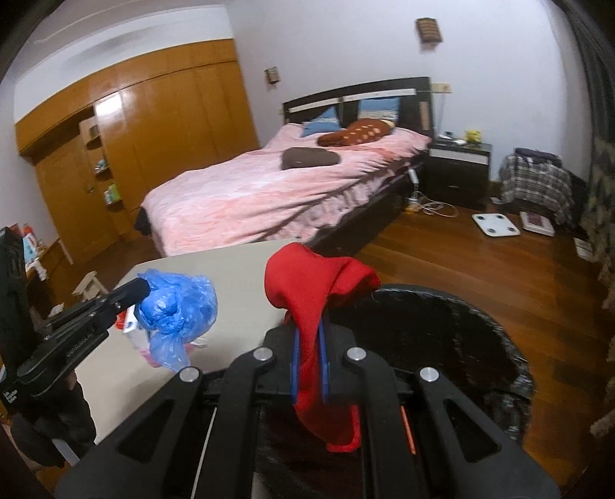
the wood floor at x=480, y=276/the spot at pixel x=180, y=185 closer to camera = The wood floor at x=480, y=276.
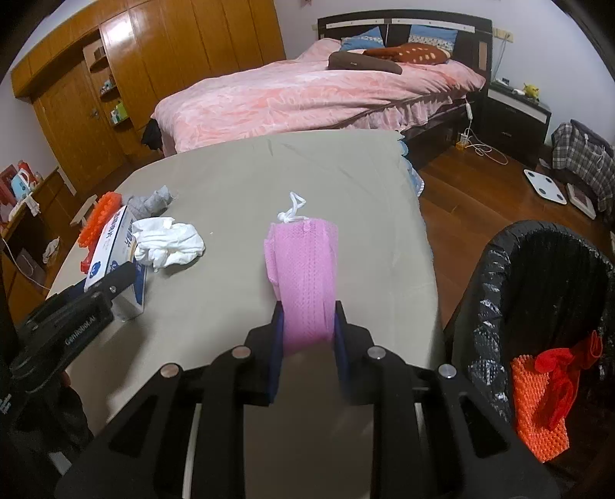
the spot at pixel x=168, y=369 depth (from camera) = 0.06 m.
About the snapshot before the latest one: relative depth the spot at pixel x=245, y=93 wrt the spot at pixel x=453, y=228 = 1.72 m.
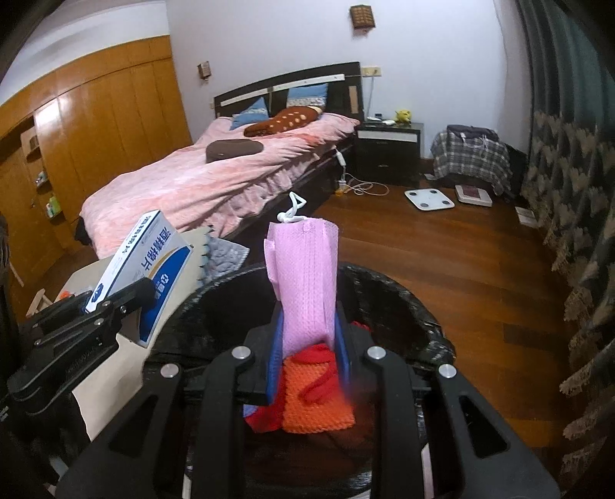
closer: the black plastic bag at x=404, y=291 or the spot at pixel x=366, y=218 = The black plastic bag at x=404, y=291.
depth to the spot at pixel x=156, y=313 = 0.16 m.
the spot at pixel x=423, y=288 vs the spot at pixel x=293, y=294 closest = The spot at pixel x=293, y=294.
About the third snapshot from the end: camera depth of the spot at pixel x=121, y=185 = 2.23 m.
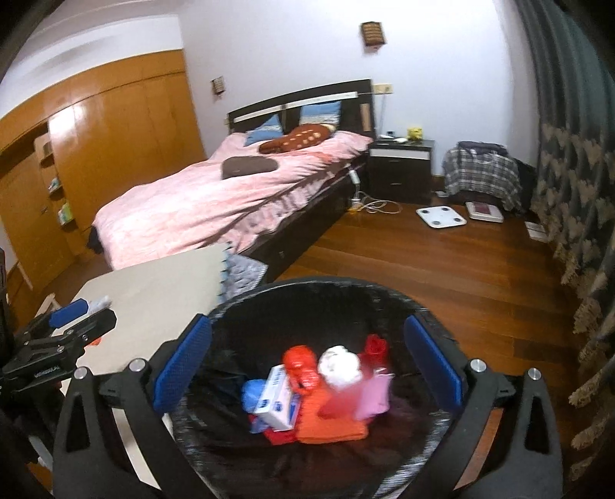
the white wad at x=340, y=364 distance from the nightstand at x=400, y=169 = 1.63 m.
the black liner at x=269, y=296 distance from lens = 0.37 m.
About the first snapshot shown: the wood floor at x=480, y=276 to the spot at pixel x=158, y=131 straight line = 3.59 m.
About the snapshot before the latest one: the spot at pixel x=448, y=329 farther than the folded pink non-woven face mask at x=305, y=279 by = 0.60 m.
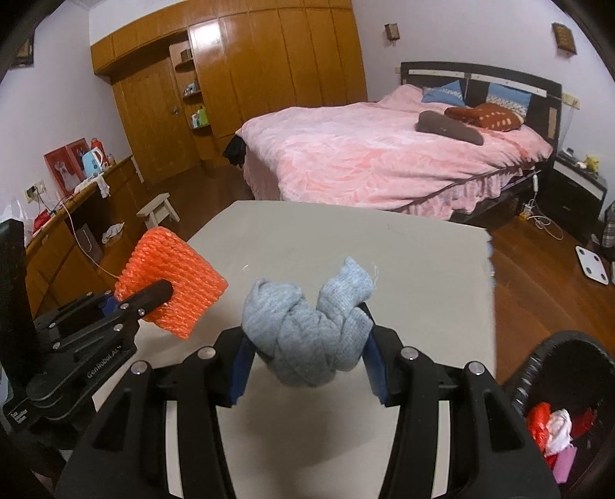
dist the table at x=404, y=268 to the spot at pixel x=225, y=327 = 0.26 m.
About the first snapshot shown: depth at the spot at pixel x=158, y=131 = 2.34 m.
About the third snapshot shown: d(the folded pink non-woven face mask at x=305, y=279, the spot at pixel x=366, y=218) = 1.34 m.
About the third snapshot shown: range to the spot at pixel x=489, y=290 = 0.80 m.
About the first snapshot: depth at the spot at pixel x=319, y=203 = 1.02 m.
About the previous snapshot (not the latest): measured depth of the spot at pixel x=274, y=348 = 0.37 m.
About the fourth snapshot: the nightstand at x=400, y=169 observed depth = 1.59 m.
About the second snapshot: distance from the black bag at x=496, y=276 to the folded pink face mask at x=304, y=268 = 0.12 m.
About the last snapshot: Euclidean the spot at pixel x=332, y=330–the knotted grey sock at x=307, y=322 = 0.01 m.
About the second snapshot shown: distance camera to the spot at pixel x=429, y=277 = 0.15 m.
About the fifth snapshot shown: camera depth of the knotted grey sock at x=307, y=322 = 0.09 m.
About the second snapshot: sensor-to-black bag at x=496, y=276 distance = 0.11 m.
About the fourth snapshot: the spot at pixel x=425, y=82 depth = 1.38 m.
